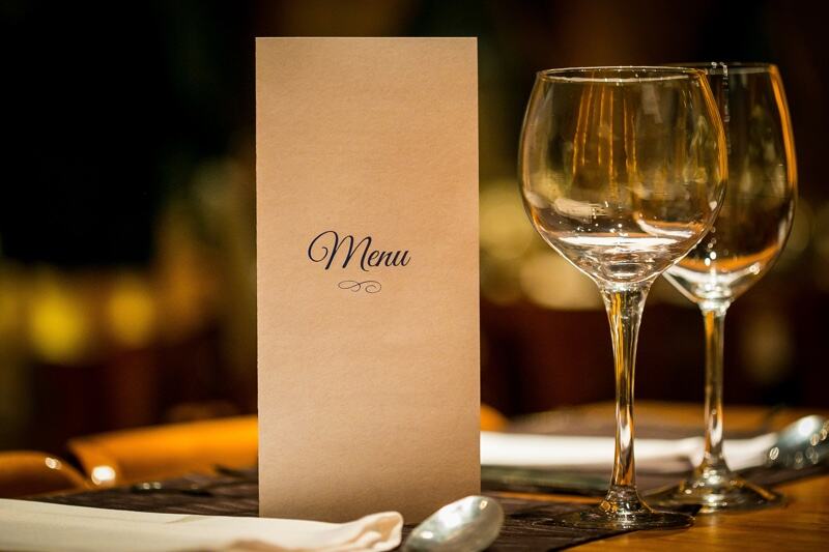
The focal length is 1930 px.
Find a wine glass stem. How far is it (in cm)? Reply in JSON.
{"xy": [624, 368], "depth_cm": 84.9}
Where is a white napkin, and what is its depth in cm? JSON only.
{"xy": [605, 447], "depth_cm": 106.4}
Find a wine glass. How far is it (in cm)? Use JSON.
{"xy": [622, 213], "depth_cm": 81.6}
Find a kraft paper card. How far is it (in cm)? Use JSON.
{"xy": [368, 274], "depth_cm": 85.2}
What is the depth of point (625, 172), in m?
0.813
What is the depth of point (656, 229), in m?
0.820
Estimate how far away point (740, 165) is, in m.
0.919
